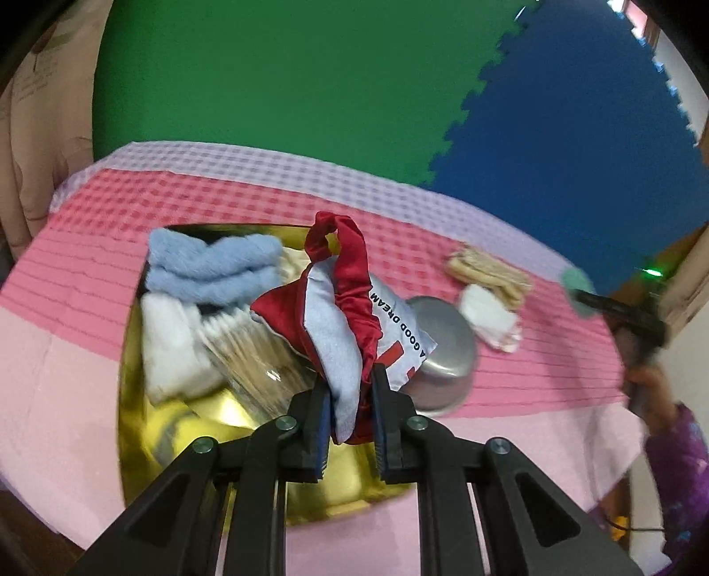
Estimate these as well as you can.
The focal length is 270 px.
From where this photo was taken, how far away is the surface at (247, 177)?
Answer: Approx. 36.3 centimetres.
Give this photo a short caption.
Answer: Gripper holding a cloth item over a gold box
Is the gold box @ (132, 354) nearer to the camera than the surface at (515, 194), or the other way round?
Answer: The gold box @ (132, 354).
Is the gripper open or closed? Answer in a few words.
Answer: Closed on a cloth item
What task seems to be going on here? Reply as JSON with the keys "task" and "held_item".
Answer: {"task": "moving a cloth item into or out of a gold box", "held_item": "red, white and grey cloth item with printed text"}
